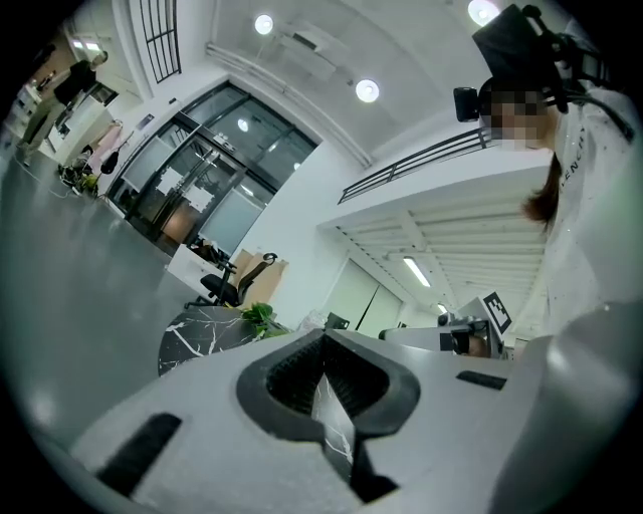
Taking depth into account, the spot at pixel (374,267) and the spot at pixel (409,244) are 1.83 m apart.
From the lens, the spot at pixel (374,267) is about 4.46 m away.
The additional distance from the camera to the spot at pixel (409,244), beyond the spot at pixel (192,279), is 0.70 m.
Taking depth into account, the spot at pixel (331,311) and the spot at pixel (269,140) are 4.81 m apart.
